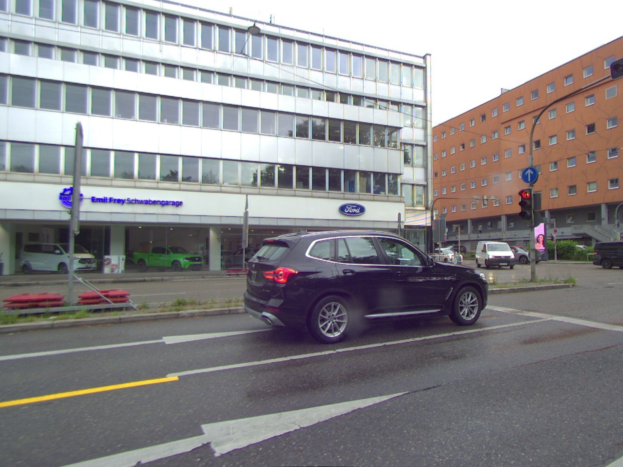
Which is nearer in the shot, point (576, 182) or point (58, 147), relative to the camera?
point (58, 147)

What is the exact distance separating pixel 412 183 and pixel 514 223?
43181 millimetres

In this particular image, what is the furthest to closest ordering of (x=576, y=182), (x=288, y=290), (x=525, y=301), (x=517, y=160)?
(x=517, y=160)
(x=576, y=182)
(x=525, y=301)
(x=288, y=290)

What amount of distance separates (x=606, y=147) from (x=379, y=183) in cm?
4165

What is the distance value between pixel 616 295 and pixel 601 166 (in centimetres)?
5225

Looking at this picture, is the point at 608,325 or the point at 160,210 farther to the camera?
the point at 160,210

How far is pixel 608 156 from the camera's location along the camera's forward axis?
50.5 m

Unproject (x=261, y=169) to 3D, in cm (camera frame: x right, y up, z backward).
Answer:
(-366, 452, -2808)

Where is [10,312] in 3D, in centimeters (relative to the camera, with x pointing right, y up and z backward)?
(-504, -127, -653)

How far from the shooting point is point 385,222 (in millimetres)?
29038

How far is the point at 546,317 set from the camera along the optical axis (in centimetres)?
731

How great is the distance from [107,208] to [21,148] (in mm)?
6191

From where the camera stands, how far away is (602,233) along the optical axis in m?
48.4

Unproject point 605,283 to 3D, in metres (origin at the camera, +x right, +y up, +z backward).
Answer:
(10.63, -1.73, -13.58)

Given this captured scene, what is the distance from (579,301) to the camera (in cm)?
940

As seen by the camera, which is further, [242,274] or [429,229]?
[429,229]

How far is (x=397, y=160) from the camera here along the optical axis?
29498 mm

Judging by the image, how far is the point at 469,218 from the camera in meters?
78.3

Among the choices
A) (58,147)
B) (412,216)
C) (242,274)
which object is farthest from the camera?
(412,216)

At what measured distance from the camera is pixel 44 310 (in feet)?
23.3

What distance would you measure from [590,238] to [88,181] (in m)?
57.7

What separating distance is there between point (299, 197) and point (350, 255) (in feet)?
66.1

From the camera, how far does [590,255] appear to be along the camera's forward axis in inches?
1065
